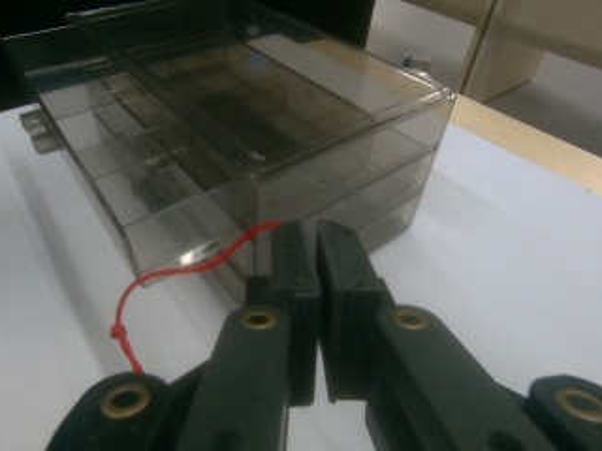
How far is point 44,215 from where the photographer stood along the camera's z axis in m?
0.281

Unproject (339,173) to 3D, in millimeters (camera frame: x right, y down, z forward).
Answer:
(18, -24, 194)

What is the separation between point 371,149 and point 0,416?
0.727 feet

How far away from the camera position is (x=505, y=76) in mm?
1745

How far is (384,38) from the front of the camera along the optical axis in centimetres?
226.2

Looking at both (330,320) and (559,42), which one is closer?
(330,320)

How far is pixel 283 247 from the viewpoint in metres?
0.090

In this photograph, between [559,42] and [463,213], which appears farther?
[559,42]

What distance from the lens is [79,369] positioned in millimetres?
207

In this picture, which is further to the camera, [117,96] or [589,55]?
[589,55]

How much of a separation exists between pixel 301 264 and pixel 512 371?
0.196 m

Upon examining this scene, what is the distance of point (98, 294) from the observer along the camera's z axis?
9.42 inches

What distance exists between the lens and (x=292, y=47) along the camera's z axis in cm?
30.0

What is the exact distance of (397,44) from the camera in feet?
7.264

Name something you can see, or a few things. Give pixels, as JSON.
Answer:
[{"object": "thin red string", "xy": [183, 269]}]

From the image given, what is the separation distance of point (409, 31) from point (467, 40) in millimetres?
315

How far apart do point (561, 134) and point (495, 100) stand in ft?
0.961

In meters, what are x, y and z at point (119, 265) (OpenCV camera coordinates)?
(-0.117, 0.026, 0.255)
